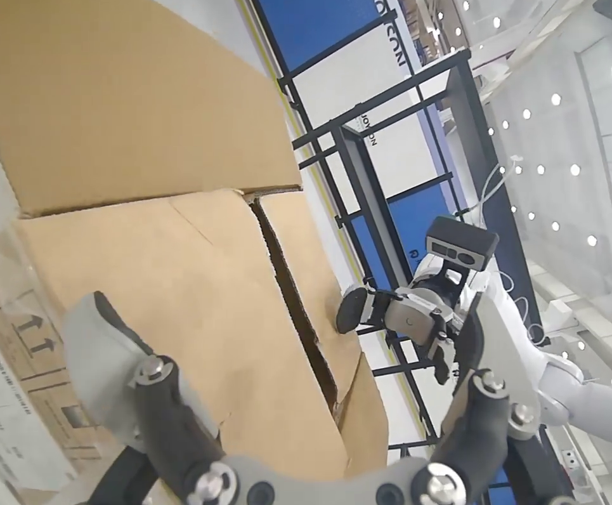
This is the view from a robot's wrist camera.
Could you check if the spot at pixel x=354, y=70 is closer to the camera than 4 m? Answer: yes
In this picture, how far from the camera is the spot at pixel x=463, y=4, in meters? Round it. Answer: 4.3 m
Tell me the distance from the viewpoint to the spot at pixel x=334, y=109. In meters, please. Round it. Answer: 2.9 m
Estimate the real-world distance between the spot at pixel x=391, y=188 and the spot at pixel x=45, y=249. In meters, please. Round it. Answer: 3.0 m
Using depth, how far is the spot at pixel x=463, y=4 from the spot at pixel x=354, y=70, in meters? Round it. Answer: 3.0 m
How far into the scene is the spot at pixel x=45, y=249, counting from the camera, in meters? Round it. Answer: 0.1 m
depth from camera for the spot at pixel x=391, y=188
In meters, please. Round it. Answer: 2.9 m
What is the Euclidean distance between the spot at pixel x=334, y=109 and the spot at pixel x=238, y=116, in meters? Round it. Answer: 2.9 m
